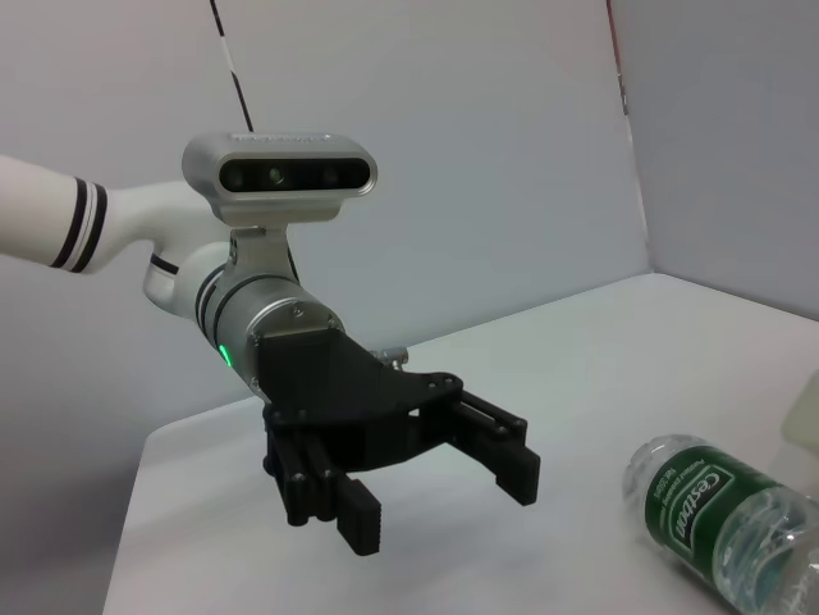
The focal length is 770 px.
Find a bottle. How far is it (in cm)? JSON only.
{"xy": [724, 513], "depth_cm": 36.2}
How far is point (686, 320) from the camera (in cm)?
74.5
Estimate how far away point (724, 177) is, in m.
0.743
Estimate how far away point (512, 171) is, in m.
0.855
